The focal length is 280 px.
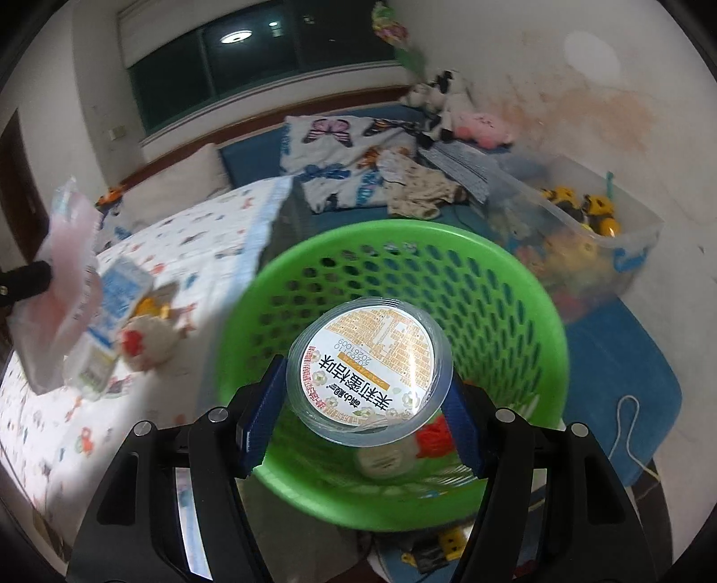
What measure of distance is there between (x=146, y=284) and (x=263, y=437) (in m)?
0.281

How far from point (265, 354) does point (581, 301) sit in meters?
0.573

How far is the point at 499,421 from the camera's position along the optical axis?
0.226 ft

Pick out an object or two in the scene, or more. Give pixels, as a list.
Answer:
- blue mat (628, 372)
- green mesh basket (506, 287)
- round clear plastic cup (369, 366)

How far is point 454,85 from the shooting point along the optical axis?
855mm

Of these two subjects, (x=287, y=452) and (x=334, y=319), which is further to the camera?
(x=287, y=452)

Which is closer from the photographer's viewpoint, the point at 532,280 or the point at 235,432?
the point at 235,432

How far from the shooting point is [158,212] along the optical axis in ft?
3.298

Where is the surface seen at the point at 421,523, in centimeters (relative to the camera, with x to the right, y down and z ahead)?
(3.1, 11.8, 9.9)

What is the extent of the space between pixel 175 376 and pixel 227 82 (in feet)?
7.115

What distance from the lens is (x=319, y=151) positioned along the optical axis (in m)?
1.042

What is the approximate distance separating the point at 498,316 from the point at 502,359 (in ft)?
0.144

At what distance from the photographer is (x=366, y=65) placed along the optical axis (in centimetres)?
145.9

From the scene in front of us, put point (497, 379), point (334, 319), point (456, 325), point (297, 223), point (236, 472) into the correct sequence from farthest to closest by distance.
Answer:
1. point (297, 223)
2. point (456, 325)
3. point (497, 379)
4. point (334, 319)
5. point (236, 472)

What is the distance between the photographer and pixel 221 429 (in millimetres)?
67

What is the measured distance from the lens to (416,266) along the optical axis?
305 millimetres

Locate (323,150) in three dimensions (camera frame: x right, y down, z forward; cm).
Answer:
(-15.2, -57.6, 104.1)

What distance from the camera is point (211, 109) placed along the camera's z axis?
4.756 ft
